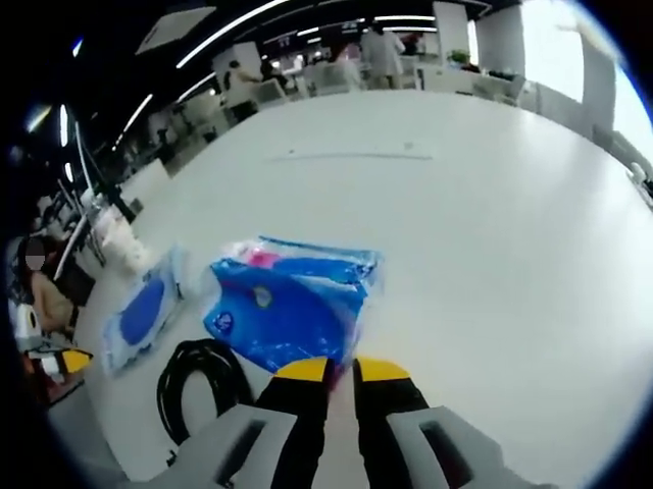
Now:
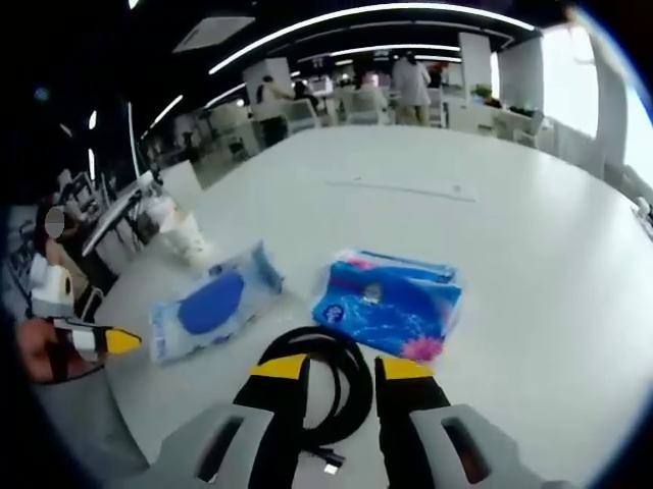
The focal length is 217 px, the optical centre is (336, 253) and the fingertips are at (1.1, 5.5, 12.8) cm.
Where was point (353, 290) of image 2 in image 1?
[244, 294]
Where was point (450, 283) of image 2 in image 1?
[357, 282]
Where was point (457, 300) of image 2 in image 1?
[362, 305]
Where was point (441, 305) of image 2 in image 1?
[341, 312]
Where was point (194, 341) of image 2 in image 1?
[129, 353]
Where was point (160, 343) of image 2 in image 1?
[109, 357]
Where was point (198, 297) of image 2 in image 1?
[133, 308]
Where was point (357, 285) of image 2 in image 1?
[246, 288]
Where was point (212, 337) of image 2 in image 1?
[137, 348]
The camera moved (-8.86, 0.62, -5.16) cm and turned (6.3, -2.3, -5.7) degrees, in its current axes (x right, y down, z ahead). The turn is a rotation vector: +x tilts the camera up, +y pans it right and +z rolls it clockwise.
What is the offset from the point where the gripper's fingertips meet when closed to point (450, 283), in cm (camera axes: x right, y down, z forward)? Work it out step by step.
Same point in image 1: (357, 282)
Lens distortion: too large to triangulate
Estimated depth ≈ 17.3 cm
Right of the camera ≈ 10.1 cm
Down from the camera ≈ 2.7 cm
From the fingertips = (right, down, depth) - fingertips = (10.1, 2.7, 17.3) - (1.1, 5.5, 12.8) = (9.0, -2.8, 4.5) cm
If I closed now, would that point be between the fingertips? no
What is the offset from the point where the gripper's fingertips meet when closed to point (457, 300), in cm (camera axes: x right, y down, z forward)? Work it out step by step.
Same point in image 1: (362, 305)
Lens distortion: too large to triangulate
Estimated depth ≈ 16.0 cm
Right of the camera ≈ 10.2 cm
Down from the camera ≈ 3.9 cm
From the fingertips = (right, down, depth) - fingertips = (10.2, 3.9, 16.0) - (1.1, 5.5, 12.8) = (9.1, -1.6, 3.2) cm
If I closed now, would that point be between the fingertips? no
